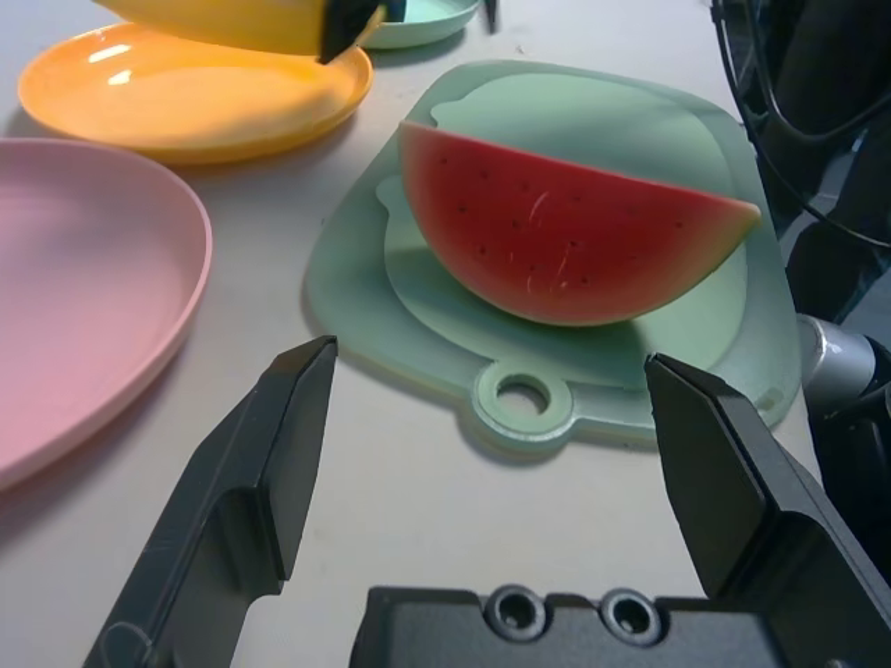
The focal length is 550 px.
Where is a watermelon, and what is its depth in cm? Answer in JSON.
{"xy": [561, 242], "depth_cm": 20.4}
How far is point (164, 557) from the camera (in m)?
0.068
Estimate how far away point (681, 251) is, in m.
0.188
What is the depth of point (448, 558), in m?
0.168
